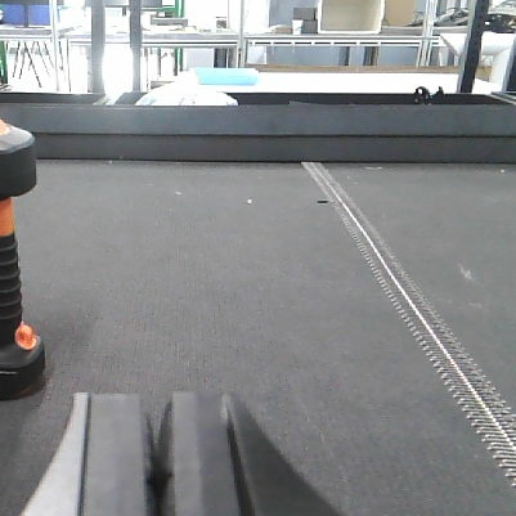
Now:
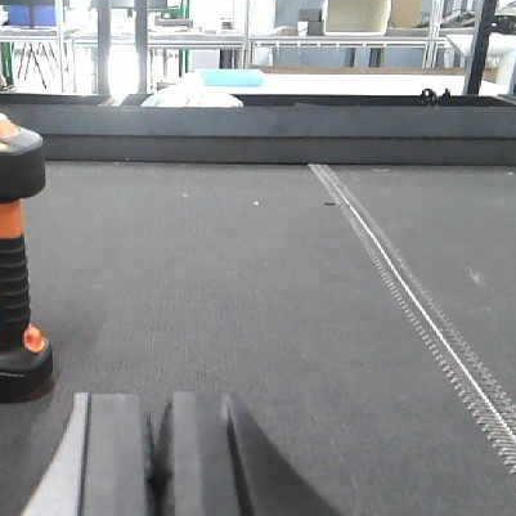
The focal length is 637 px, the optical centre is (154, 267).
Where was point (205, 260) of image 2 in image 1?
[198, 258]
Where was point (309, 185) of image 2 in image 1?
[303, 184]
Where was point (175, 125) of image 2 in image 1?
[169, 123]
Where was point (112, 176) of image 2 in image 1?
[106, 175]
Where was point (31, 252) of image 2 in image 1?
[23, 250]
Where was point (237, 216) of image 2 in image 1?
[230, 214]
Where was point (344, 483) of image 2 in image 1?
[334, 477]
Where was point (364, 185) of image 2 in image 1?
[357, 183]
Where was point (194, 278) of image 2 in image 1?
[187, 276]
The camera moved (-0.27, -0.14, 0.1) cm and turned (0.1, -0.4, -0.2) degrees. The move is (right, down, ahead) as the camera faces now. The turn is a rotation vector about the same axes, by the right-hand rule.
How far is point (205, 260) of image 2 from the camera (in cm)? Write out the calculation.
Match in image 1: (198, 258)
Lens distortion: small
Without the rotation = (198, 258) rotated by (-0.1, 0.4, 0.2) degrees = (202, 259)
Shift in x = 202 - 205 = -3 px, too small to triangulate
Depth ~ 59.2 cm
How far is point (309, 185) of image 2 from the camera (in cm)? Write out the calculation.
Match in image 1: (303, 184)
Lens distortion: small
Without the rotation = (303, 184) rotated by (-0.1, 0.4, 0.2) degrees = (308, 186)
Shift in x = 308 - 309 = -1 px, too small to triangulate
Depth ~ 82.6 cm
